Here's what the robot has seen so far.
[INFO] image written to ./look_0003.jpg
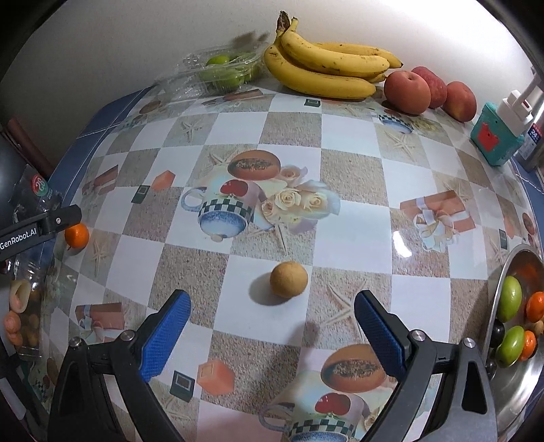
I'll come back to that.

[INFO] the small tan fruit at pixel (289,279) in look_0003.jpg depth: 5 inches
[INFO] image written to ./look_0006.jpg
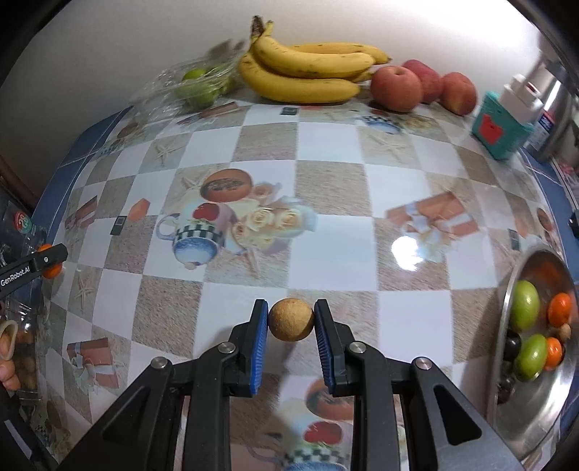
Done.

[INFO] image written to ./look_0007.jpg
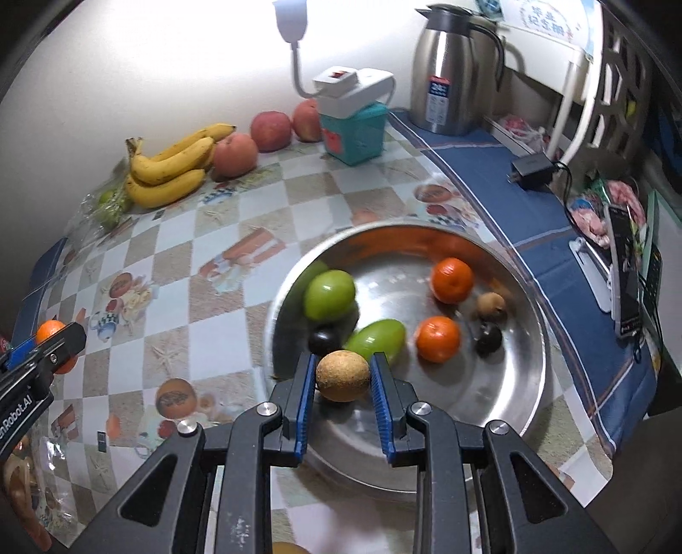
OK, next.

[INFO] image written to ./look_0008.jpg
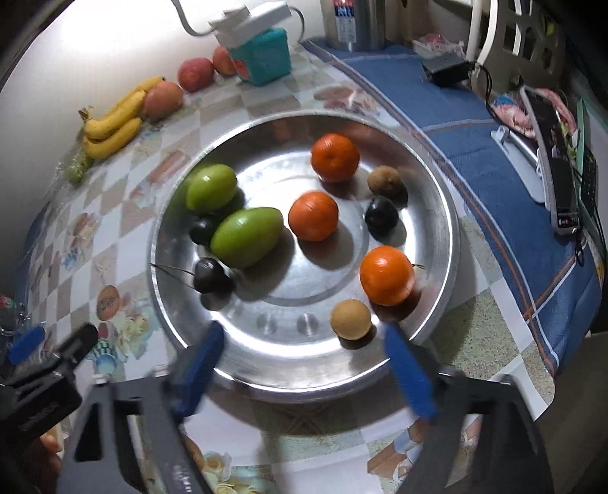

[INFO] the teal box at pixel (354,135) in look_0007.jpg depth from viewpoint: 12 inches
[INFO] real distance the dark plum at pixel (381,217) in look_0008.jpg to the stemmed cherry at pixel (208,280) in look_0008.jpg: 5 inches
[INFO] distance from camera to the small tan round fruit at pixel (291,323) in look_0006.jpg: 4 inches
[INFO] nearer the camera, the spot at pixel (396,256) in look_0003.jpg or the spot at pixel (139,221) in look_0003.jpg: the spot at pixel (396,256) in look_0003.jpg
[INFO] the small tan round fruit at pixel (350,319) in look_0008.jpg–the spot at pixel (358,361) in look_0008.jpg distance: 1 inch
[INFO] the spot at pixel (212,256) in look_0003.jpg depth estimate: 7 inches
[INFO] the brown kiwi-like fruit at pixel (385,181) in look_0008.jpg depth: 6 inches
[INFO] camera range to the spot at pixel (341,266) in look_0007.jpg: 9 inches
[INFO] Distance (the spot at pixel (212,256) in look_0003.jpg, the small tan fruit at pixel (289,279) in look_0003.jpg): 3 inches
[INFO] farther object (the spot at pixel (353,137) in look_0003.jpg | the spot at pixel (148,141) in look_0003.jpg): the spot at pixel (148,141) in look_0003.jpg
